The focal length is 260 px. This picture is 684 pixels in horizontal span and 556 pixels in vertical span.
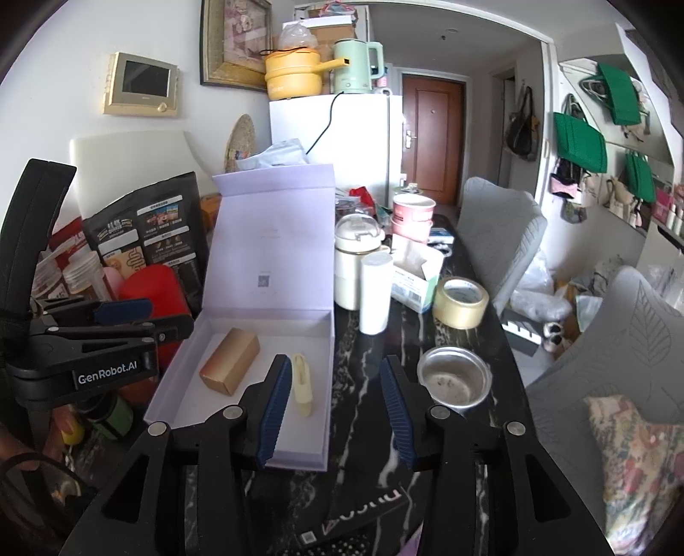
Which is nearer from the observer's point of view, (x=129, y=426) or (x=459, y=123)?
(x=129, y=426)

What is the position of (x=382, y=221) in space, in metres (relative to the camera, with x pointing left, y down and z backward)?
(-0.140, -0.211, -0.763)

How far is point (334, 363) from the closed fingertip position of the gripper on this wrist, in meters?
0.27

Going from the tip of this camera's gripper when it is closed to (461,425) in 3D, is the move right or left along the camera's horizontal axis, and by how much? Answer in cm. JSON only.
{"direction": "right", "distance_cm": 3.8}

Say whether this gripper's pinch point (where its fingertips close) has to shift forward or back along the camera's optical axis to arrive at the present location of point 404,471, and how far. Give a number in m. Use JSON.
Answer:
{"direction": "forward", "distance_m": 0.114}

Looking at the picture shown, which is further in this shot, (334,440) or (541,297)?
(541,297)

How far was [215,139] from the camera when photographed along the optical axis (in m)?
0.67

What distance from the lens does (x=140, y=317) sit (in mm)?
178

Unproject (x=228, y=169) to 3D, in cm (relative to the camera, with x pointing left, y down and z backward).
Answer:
(27.0, -30.6, -56.8)

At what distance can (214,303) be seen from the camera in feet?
1.33

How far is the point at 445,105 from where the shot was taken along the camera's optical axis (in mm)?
2745

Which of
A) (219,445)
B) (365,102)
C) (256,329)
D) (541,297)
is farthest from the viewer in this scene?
(541,297)

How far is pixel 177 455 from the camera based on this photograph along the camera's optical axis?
6.1 centimetres

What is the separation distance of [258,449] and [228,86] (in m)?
1.00

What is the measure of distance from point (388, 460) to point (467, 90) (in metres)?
3.97

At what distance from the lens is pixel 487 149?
2352 mm

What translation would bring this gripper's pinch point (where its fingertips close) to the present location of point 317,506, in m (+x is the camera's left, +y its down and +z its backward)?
(0.021, 0.192, -0.084)

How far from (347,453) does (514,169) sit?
8.137 feet

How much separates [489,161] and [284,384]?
10.679ft

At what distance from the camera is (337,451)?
0.27m

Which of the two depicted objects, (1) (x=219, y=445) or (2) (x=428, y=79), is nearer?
(1) (x=219, y=445)

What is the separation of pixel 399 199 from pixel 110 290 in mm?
511

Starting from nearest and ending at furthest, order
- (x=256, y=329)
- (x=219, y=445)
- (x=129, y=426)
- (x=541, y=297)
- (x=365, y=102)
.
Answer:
(x=219, y=445)
(x=129, y=426)
(x=256, y=329)
(x=365, y=102)
(x=541, y=297)

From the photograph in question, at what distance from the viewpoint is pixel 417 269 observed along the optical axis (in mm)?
459

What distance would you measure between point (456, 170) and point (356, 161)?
3.17m

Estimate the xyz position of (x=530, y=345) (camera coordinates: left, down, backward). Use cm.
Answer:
(-112.9, 31.0, -120.7)

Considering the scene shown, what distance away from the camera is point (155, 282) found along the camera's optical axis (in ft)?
1.01
